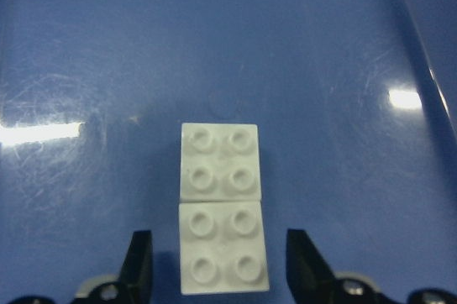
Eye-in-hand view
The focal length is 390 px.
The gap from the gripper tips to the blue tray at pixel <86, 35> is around 125 mm.
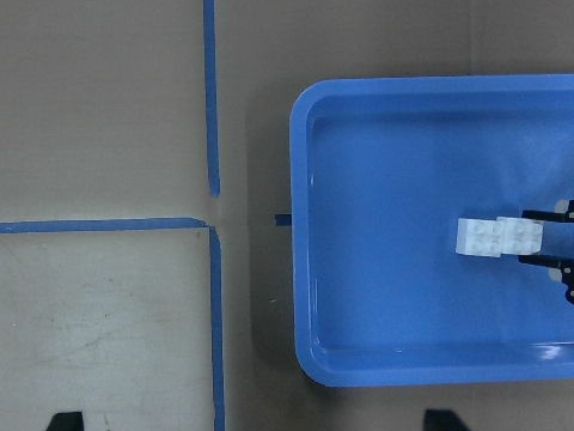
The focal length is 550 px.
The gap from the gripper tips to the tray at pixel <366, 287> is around 373 mm.
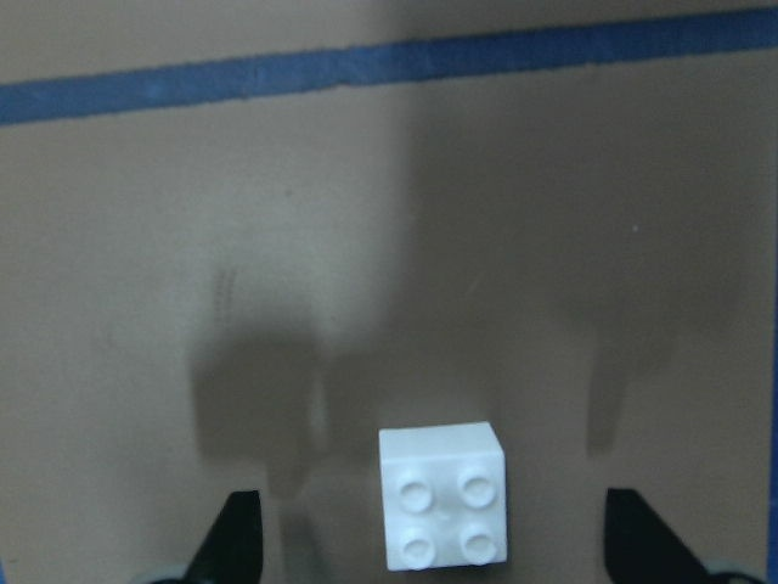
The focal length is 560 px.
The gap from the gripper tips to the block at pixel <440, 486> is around 9 mm.
